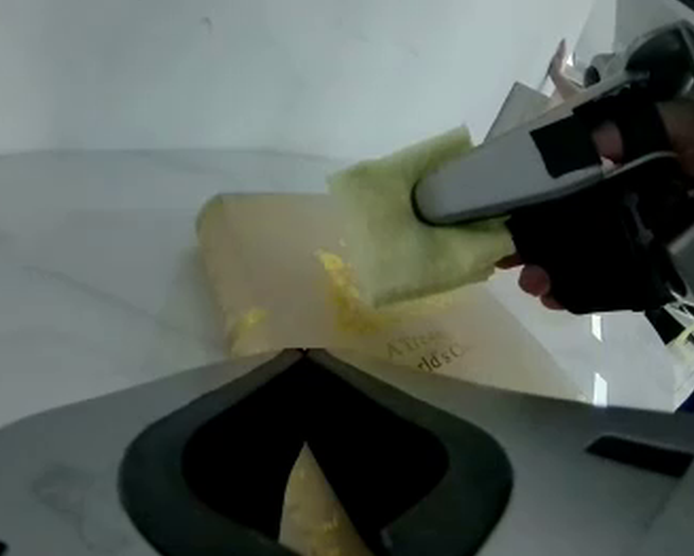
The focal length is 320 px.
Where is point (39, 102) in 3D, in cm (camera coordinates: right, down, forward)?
(-21.9, -11.3, 14.2)

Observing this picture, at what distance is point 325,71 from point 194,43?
6.65 inches

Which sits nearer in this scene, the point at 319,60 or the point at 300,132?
the point at 319,60

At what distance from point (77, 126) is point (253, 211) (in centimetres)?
17.0

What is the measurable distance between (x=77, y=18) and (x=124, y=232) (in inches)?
6.16

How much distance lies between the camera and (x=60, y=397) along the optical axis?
0.102 m

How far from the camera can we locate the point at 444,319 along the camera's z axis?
7.09 inches

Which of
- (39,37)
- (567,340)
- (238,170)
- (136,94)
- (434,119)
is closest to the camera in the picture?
(39,37)

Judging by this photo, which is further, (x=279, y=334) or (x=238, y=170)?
(x=238, y=170)

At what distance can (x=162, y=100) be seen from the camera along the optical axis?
0.214 meters

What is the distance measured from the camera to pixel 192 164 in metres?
0.254

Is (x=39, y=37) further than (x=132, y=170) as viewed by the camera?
No

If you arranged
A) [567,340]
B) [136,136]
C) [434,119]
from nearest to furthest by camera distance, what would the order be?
1. [136,136]
2. [567,340]
3. [434,119]

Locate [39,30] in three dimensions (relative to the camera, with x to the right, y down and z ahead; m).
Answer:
(-0.199, -0.150, 0.108)

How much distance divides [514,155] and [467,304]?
0.106m

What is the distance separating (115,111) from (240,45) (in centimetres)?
12.8

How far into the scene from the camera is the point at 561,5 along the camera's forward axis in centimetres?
77.2

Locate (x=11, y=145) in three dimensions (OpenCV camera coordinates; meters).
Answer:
(-0.246, -0.083, 0.145)

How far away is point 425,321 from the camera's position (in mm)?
172

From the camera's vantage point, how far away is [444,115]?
25.00 inches

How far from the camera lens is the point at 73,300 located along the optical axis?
12.8 cm

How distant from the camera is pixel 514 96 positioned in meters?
0.867

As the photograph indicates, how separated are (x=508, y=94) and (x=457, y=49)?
51.5 cm
